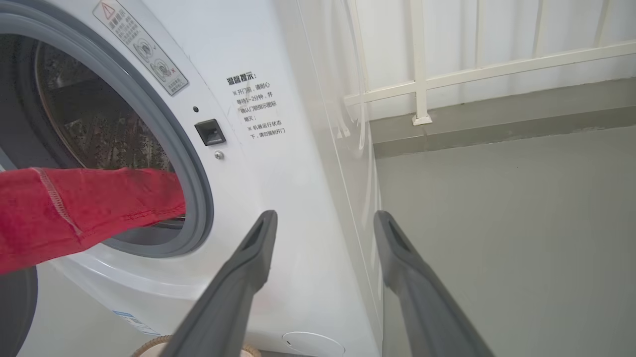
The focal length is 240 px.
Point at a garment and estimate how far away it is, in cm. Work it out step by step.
Location: (89, 208)
Edges: (73, 168), (95, 245)
Size in pixels = √((95 - 73)² + (245 - 168)²) = 80 px
Actual size ≈ 8.0 cm
Distance = focal length · actual size / size in pixels = 240 · 8.0 / 80 = 24.0 cm
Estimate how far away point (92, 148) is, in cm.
41.6
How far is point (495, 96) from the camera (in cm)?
90.9
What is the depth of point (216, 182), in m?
0.24
